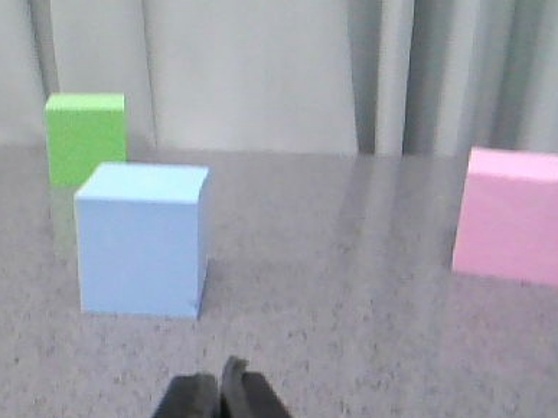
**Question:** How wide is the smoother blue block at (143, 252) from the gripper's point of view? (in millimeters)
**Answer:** 62 millimeters

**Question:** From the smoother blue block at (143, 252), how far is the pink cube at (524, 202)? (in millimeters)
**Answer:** 211 millimeters

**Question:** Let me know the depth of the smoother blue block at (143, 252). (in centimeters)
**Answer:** 34.6 centimeters

